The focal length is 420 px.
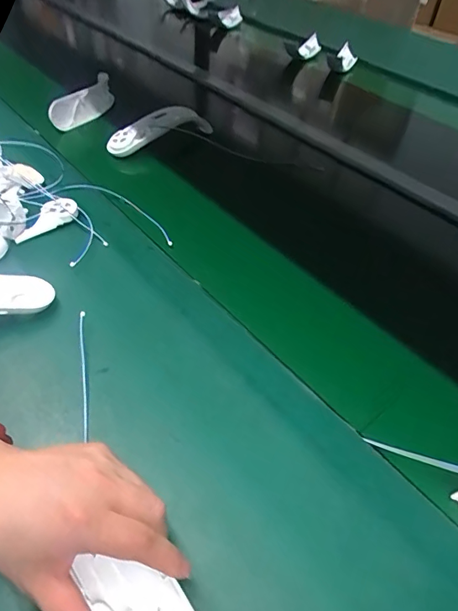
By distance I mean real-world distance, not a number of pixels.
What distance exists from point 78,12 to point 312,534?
1.685m

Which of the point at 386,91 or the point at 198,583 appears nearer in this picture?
the point at 198,583

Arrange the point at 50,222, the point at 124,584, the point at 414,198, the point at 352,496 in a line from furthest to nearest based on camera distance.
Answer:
the point at 414,198, the point at 50,222, the point at 352,496, the point at 124,584

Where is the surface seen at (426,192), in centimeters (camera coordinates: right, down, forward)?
(32.8, -18.7, 70.2)

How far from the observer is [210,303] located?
1.621 feet

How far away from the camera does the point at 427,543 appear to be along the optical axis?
0.340m

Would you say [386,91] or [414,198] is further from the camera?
[386,91]

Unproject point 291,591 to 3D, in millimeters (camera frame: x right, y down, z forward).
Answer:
(47, 215, 316)

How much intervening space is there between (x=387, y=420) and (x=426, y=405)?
0.179ft

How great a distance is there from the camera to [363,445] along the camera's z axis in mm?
384

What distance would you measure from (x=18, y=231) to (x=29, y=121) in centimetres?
39.3

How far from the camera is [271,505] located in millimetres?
357

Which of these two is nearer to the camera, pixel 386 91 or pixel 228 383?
pixel 228 383

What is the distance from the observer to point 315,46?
1240 mm

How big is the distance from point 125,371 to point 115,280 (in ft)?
0.450

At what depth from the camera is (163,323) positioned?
476 millimetres

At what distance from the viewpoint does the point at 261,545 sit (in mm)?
337

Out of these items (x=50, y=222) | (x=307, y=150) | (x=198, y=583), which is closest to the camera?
(x=198, y=583)

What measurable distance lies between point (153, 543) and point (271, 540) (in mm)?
117

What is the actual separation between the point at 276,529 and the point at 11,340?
32.3 cm

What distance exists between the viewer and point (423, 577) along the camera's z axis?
32.5cm

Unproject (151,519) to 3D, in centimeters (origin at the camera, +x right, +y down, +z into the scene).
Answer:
(-5.1, 14.0, 27.6)

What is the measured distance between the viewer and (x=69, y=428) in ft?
1.299
